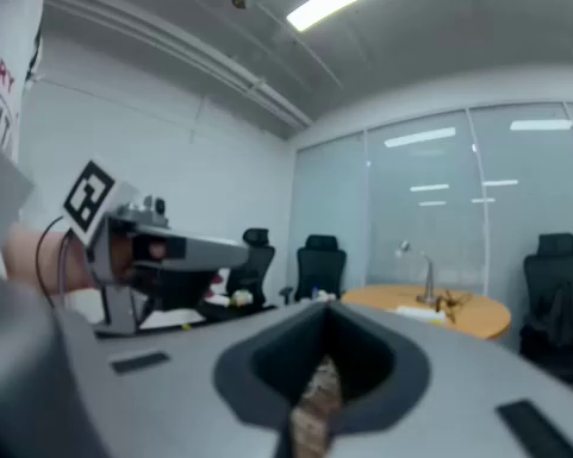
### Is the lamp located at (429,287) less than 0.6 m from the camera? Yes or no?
No.

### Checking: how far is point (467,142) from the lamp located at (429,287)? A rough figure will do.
1.4 m.

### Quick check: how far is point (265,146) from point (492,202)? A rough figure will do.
2.7 m.

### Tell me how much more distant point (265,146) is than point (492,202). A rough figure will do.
1.6 m.

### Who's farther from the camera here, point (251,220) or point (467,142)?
Point (251,220).

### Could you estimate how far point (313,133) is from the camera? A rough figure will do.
2.3 m.

